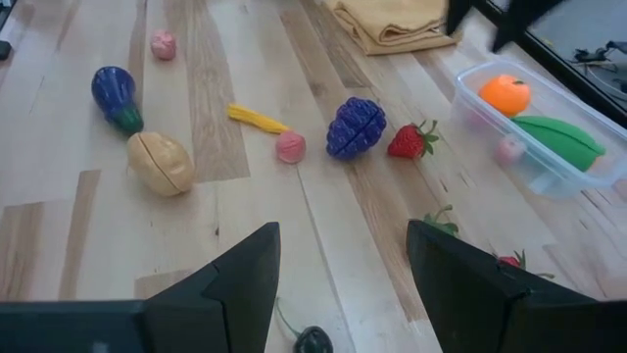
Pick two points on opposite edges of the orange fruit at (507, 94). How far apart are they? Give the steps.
Real size ≈ 5.1 cm
Endpoints: (488, 80), (525, 107)
Size in pixels = √((525 − 488)² + (107 − 80)²) = 46 px
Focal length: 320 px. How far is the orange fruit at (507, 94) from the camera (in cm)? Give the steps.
Distance = focal length × real size / size in pixels = 320 × 5.1 / 46 = 35.5 cm
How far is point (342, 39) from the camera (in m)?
0.46
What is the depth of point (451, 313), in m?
0.08
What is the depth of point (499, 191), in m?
0.32
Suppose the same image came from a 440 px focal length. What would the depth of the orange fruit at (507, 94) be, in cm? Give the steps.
Distance = focal length × real size / size in pixels = 440 × 5.1 / 46 = 48.8 cm
